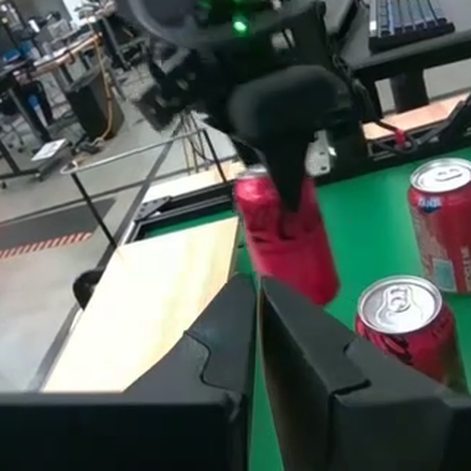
<question>Is the red cola can @ (288, 241)'s center x pixel coordinate less than the red Coca-Cola can @ (448, 190)'s?</question>
<answer>yes</answer>
<question>Suppose the frame were flipped horizontally; would the red cola can @ (288, 241) then be rightward of the red Coca-Cola can @ (448, 190)?</question>
<answer>yes</answer>
